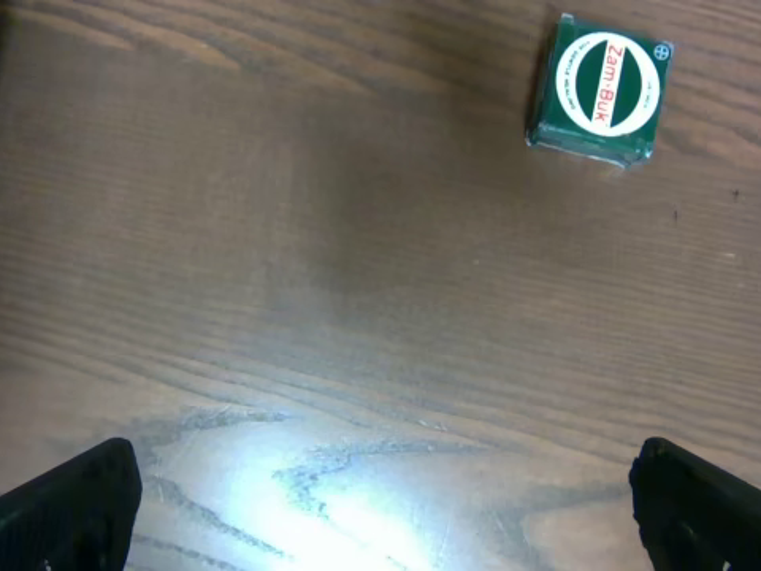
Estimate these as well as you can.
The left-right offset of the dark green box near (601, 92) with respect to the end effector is 114 millimetres to the right.
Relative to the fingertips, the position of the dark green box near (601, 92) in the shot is higher.
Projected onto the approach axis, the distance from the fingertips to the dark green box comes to 213 millimetres.
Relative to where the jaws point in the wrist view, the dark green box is 46 millimetres up.
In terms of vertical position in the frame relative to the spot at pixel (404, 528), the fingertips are further up.
